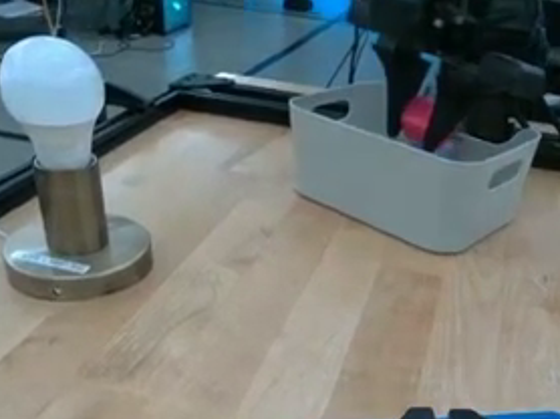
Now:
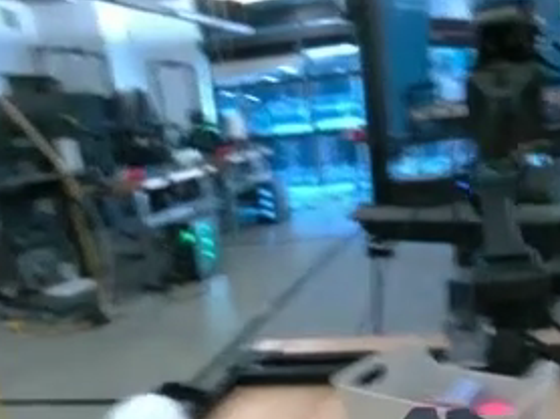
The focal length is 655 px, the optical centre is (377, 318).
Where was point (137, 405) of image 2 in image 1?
[46, 45]
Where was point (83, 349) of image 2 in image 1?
hidden
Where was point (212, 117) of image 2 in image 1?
out of view
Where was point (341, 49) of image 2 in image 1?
out of view
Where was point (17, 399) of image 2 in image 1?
out of view
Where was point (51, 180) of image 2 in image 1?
out of view
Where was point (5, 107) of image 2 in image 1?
out of view
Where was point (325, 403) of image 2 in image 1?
[274, 142]
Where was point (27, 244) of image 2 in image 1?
out of view
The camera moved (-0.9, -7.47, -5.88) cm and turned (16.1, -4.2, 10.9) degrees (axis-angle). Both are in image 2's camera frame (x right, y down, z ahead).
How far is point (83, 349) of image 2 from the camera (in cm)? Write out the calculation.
Match in image 1: hidden, so can't triangulate
Depth by eye ~ 399.1 cm
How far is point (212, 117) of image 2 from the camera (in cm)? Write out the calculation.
Match in image 1: out of view, so can't triangulate
Depth by eye ~ 547.1 cm
